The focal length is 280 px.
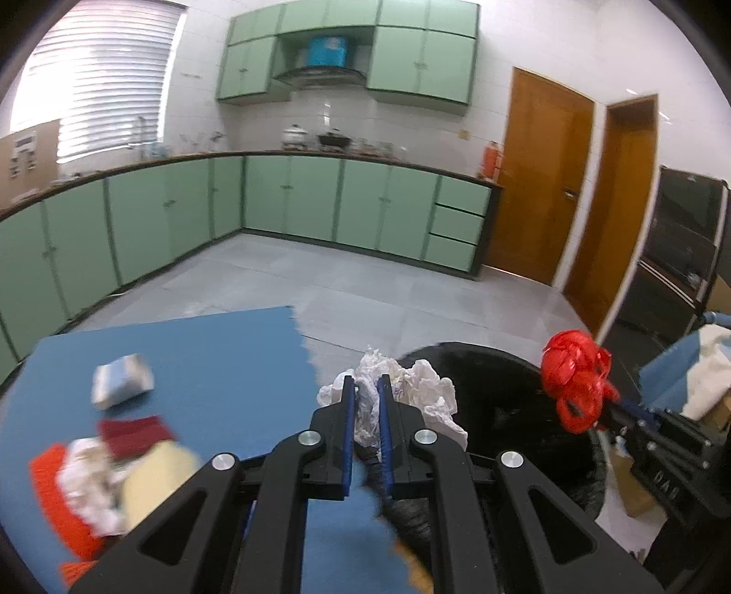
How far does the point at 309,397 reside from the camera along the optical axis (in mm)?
311

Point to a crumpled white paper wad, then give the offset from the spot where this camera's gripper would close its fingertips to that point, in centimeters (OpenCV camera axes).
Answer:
(411,393), offset (2.1, 0.2, -1.1)

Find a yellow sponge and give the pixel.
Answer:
(151, 480)

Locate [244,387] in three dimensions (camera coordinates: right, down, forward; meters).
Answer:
(-0.147, 0.093, 0.308)

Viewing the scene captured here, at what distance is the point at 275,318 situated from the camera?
43.5cm

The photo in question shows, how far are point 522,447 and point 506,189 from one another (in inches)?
91.38

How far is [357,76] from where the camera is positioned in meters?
1.590

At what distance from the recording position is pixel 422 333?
1338 millimetres

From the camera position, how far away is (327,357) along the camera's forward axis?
3.637 feet

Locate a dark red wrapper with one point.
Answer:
[135, 434]

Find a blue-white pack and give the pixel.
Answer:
(121, 382)

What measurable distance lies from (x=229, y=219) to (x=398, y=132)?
5.322 feet

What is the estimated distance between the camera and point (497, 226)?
2224 millimetres

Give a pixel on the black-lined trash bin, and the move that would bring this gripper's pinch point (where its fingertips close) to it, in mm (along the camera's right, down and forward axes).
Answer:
(512, 402), offset (239, 116, 264)

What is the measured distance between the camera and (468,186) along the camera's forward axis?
1689 millimetres

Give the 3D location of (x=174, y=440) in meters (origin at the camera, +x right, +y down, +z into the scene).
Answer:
(-0.198, 0.134, 0.217)

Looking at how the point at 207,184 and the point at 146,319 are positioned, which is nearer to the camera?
the point at 146,319

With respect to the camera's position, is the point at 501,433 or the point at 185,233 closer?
the point at 501,433

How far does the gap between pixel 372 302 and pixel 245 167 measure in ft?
5.461

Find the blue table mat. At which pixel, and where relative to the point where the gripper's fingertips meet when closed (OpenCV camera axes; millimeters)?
[206, 357], offset (-219, 29, 205)

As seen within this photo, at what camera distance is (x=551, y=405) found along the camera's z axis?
1.139 ft

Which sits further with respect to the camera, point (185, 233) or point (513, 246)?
point (513, 246)

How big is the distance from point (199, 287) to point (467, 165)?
2.227m
